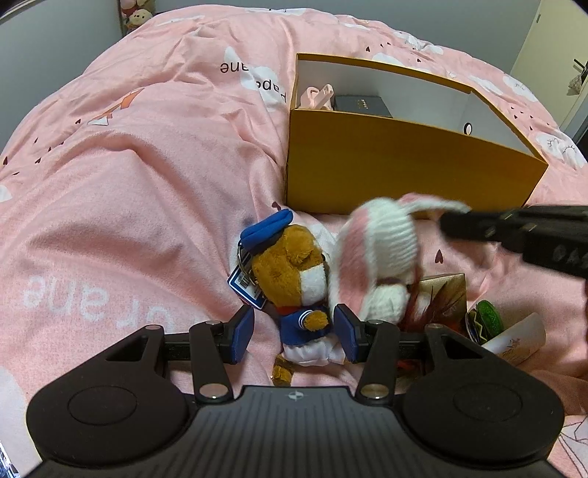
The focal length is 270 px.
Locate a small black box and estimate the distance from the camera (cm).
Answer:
(362, 105), 35.0 cm

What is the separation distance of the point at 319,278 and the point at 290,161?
0.11 m

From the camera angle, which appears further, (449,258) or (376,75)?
(376,75)

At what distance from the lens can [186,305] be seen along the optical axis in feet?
0.50

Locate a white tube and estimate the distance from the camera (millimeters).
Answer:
[518, 338], 158 millimeters

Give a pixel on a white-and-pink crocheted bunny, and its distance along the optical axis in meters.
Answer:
[379, 243], 0.162 meters

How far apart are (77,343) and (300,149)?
21.3 cm

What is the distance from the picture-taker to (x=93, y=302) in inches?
3.94

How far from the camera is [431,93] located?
35.1 cm

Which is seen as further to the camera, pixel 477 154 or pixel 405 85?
pixel 405 85

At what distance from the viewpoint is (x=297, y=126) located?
209 mm

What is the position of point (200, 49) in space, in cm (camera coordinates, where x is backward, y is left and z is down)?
(-34.6, 15.7, -32.2)

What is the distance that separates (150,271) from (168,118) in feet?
0.58

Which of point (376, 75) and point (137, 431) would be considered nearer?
point (137, 431)

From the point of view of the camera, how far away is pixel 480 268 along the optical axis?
0.24 m

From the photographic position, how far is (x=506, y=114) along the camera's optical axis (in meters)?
0.56

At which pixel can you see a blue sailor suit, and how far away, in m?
(295, 331), 0.193 m

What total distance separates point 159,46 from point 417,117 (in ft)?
1.52

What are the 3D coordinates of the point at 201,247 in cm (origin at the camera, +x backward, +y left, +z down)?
(-19.9, 7.1, 0.1)

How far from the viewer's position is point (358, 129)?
0.21 meters

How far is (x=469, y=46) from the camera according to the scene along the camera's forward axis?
1.43 metres

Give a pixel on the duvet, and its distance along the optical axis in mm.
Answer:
(128, 183), 154 mm

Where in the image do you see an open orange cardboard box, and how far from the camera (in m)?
(404, 166), 0.233 m
